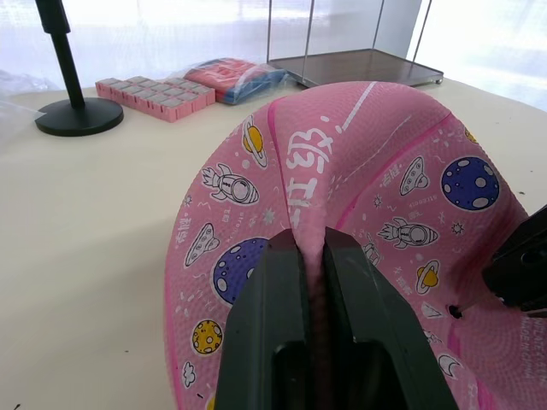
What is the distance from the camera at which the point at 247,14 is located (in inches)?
23.74

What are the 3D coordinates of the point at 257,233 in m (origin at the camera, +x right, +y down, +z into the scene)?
(-0.006, 0.009, 0.113)

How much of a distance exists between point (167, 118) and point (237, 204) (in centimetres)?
36.1

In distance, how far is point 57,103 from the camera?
1.444ft

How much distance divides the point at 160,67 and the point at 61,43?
20.8 centimetres

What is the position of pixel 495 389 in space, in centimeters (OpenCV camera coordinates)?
(9.3, 7.7, 13.9)

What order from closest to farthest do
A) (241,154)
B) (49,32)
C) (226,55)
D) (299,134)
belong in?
(299,134)
(241,154)
(49,32)
(226,55)

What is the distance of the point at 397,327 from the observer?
0.06m

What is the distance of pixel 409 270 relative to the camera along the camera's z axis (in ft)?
0.52

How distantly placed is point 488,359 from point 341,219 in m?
0.10

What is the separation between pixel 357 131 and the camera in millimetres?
111

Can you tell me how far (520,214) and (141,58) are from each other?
0.57 metres

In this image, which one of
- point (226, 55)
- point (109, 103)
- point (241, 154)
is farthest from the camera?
point (226, 55)

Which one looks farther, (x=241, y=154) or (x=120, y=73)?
(x=120, y=73)

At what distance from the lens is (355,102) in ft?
0.37

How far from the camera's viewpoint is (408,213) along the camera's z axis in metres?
0.15

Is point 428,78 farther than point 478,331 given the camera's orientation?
Yes

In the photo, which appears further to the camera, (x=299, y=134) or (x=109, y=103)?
(x=109, y=103)

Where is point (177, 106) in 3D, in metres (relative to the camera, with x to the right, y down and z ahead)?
(-0.130, -0.133, 0.448)

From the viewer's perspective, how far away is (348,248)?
77 millimetres

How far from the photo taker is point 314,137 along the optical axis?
96 millimetres

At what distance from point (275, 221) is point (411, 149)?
0.227 ft

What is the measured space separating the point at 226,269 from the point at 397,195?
8.3cm
